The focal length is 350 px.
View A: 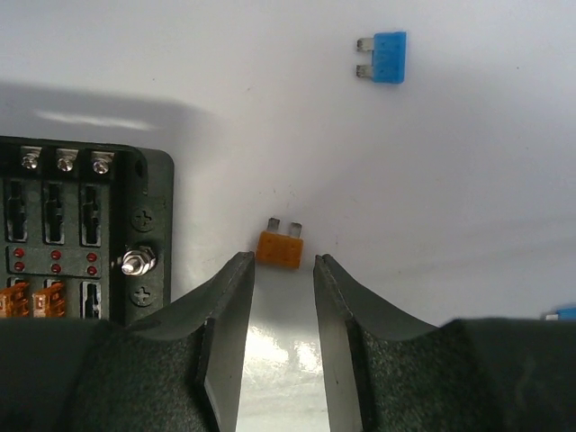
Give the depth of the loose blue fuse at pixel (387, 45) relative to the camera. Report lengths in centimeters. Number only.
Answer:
13.7
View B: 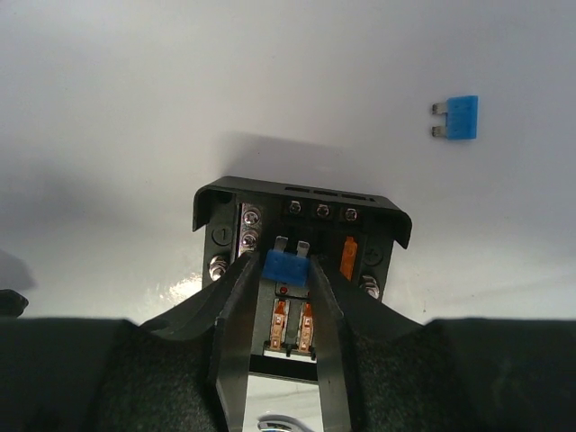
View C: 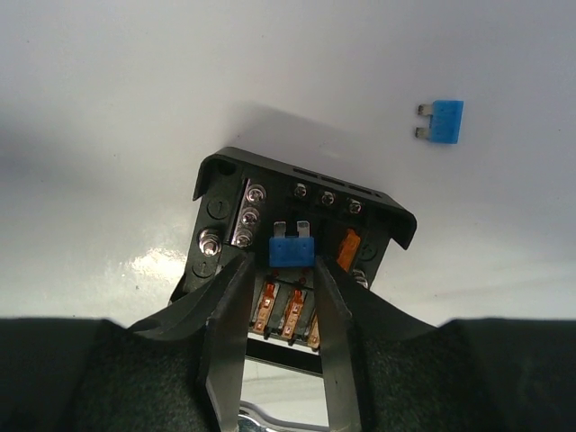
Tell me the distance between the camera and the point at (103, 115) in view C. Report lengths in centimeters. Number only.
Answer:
15.7
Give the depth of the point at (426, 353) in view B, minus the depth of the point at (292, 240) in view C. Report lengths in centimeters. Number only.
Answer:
-11.0
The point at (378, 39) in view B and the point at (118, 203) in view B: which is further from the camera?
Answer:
point at (118, 203) in view B
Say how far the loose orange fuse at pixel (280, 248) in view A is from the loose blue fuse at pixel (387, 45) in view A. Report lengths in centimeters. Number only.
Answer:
9.1
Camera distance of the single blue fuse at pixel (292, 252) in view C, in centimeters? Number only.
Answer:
14.8
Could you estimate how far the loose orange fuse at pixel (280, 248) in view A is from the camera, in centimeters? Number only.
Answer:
14.8
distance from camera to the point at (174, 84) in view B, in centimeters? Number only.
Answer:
16.2
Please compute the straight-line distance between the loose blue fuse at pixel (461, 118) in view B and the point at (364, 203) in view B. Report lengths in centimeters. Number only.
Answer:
6.0
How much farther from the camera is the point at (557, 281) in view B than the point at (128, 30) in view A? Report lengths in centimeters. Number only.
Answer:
4.0
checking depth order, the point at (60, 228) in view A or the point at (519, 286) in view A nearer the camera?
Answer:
point at (60, 228) in view A
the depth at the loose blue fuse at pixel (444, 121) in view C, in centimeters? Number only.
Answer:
15.7
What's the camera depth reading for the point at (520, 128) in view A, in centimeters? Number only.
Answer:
14.7
